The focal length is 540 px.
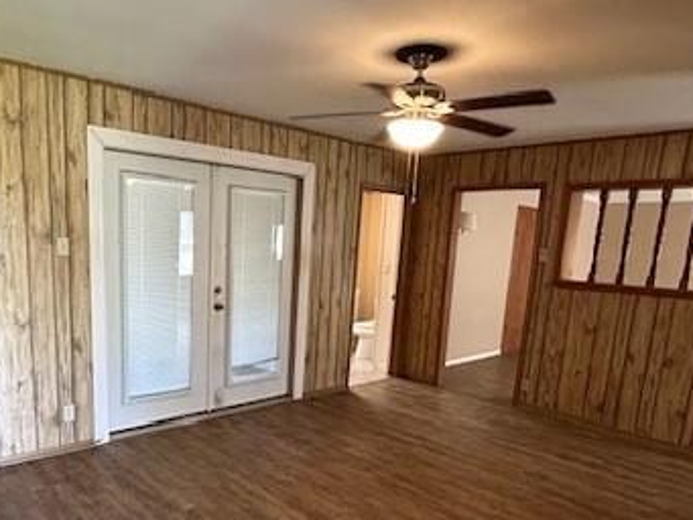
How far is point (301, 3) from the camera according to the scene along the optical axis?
7.86 ft

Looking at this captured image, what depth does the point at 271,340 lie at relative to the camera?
15.7 ft

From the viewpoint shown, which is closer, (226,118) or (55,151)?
(55,151)

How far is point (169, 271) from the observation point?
12.8 ft

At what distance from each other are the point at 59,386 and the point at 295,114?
263cm

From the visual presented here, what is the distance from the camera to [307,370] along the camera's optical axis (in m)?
5.09

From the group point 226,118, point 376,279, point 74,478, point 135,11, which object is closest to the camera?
point 135,11

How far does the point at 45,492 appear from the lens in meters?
2.68

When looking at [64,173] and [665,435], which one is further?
[665,435]

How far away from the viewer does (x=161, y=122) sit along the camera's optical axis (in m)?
3.80

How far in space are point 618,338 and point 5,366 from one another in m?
4.65

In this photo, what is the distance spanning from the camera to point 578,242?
5538 mm

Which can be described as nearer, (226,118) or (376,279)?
(226,118)

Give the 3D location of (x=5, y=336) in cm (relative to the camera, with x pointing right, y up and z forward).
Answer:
(-207, -45, 297)

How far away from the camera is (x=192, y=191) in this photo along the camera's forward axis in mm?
4025

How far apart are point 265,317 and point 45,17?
2826 millimetres

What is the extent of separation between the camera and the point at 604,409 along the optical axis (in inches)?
189

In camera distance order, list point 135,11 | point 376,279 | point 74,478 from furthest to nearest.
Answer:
point 376,279, point 74,478, point 135,11

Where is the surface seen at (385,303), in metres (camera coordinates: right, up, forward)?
(0.39, -0.54, 6.33)

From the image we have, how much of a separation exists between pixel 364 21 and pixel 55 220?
212 centimetres

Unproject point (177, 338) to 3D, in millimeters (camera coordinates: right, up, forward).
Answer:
(-1317, -607, 3992)

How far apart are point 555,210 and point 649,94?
163cm

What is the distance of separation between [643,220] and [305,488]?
16.0ft
